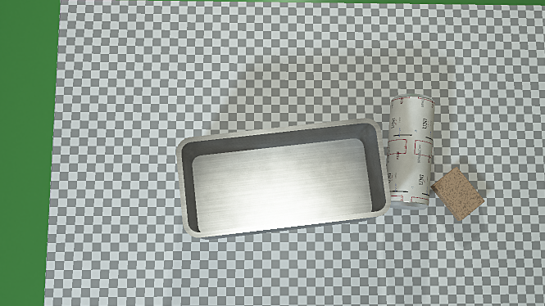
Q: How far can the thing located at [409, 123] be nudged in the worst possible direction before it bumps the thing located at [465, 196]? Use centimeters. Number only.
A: 1.0
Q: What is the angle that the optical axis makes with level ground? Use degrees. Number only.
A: 80
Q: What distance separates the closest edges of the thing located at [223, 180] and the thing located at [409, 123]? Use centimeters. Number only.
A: 0.5
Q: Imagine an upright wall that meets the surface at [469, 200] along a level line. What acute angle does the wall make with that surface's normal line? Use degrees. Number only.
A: 0
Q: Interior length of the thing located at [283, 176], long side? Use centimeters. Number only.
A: 21.2
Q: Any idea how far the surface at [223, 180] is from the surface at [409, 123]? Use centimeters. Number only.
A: 23.3
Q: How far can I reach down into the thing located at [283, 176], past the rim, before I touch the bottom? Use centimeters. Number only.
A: 8.8
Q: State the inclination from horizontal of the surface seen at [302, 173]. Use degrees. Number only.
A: 0
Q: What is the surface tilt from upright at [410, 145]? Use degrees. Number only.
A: 78
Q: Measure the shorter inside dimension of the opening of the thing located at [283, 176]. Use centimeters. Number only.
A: 9.8
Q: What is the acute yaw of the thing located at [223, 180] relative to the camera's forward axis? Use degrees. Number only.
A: 83
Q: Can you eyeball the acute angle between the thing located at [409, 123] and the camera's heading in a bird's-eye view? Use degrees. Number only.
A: 5
